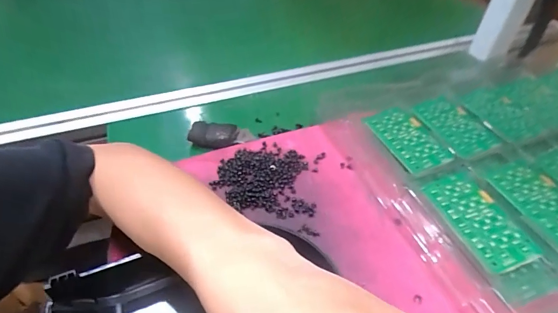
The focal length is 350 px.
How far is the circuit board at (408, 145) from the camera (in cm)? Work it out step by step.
Opposite edges: (363, 120), (454, 158)
Physical size: about 10.4 cm
Size in pixels = sqrt((454 - 363)^2 + (158 - 120)^2) = 99 px
Distance = focal length * physical size / size in pixels = 350 * 10.4 / 99 = 36.8 cm
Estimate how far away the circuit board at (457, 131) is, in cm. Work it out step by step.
Opposite edges: (424, 101), (486, 151)
Physical size: about 9.0 cm
Size in pixels = sqrt((486 - 424)^2 + (151 - 101)^2) = 80 px
Distance = focal length * physical size / size in pixels = 350 * 9.0 / 80 = 39.4 cm
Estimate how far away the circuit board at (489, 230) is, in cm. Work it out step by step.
Opposite edges: (442, 176), (519, 266)
Physical size: about 10.2 cm
Size in pixels = sqrt((519 - 442)^2 + (266 - 176)^2) = 118 px
Distance = focal length * physical size / size in pixels = 350 * 10.2 / 118 = 30.3 cm
